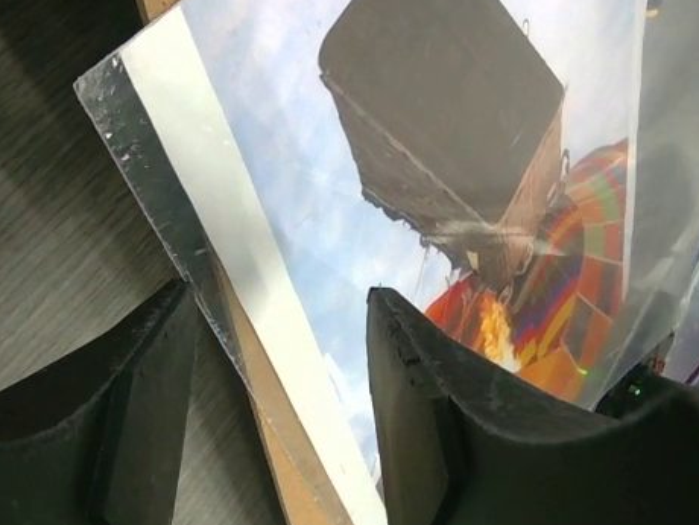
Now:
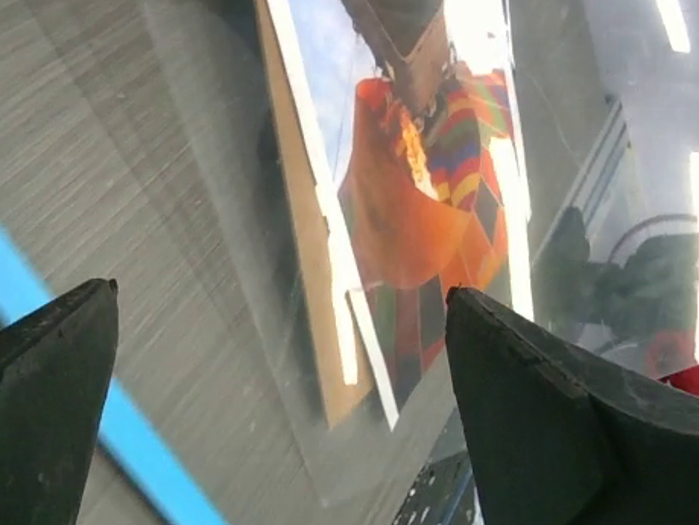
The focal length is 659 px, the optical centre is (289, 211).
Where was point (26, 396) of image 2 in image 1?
on the gripper
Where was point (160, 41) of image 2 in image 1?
hidden
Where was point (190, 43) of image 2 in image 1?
hidden
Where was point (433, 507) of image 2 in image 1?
out of view
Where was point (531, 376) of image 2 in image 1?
on the gripper
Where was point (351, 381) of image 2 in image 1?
out of view
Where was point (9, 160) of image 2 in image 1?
out of view
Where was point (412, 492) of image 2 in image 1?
out of view
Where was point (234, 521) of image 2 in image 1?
out of view
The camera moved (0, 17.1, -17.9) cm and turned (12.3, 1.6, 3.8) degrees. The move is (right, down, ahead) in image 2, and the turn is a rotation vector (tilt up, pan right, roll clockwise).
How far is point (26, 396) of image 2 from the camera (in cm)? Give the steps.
Match in image 1: it moves with the camera, so can't triangulate
Estimated depth ≈ 9.8 cm
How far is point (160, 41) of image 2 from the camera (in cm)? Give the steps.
Match in image 1: hidden, so can't triangulate
Estimated depth ≈ 33.3 cm
